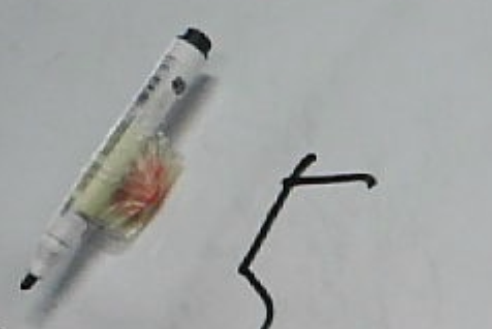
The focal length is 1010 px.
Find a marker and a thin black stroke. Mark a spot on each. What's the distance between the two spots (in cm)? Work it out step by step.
Marker: at (120, 187), depth ≈ 43.2 cm
Thin black stroke: at (296, 176), depth ≈ 40.4 cm
Gap across the image ≈ 7.5 cm
Depth gap = 43.2 - 40.4 = 2.8 cm
Distance = √(gap across the image² + depth gap²) = √(7.5² + 2.8²) = 8.0 cm
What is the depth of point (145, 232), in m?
0.435
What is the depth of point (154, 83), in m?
0.442
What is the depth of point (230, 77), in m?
0.447
